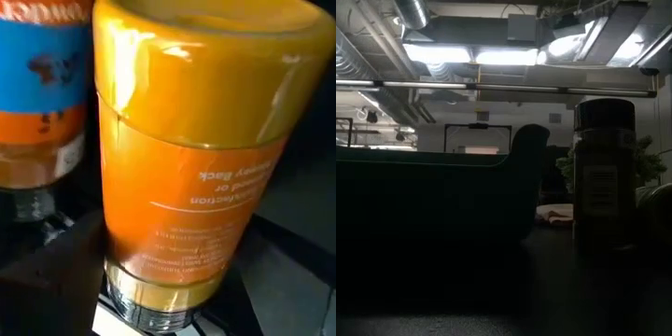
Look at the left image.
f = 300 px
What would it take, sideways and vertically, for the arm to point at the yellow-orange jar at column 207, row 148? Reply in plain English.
4 mm right and 40 mm up.
